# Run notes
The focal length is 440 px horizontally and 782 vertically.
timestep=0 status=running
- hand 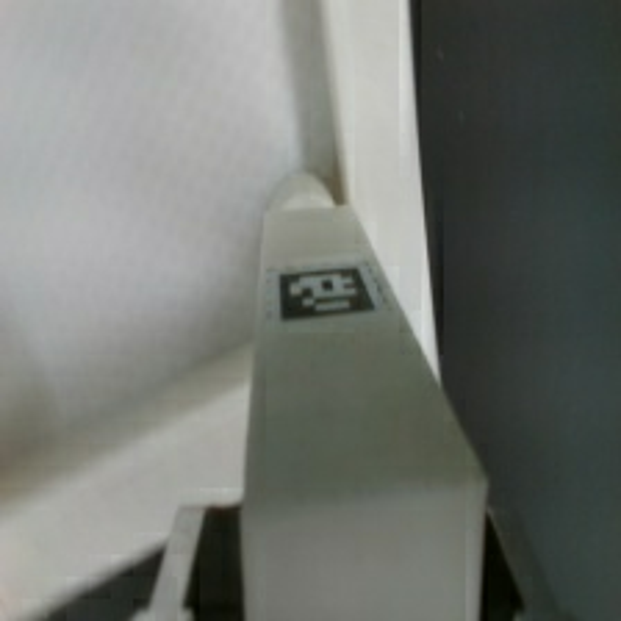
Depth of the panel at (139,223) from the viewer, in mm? about 180 mm
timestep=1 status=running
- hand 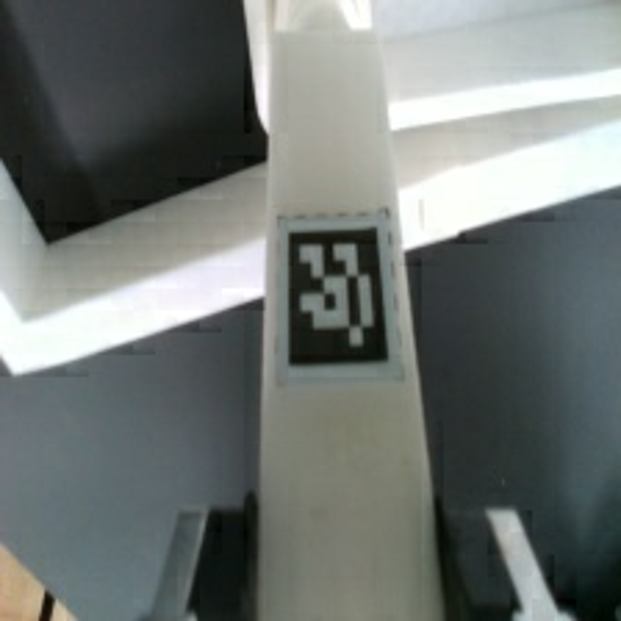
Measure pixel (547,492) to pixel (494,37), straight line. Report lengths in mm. about 256 mm
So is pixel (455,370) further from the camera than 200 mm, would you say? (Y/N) Y
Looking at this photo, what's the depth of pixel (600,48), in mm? about 175 mm
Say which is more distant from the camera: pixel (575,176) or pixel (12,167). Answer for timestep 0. pixel (575,176)
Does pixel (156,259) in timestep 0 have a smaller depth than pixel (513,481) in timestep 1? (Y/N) Y
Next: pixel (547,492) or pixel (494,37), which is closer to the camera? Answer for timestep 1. pixel (494,37)
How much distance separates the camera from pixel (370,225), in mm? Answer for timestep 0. about 165 mm
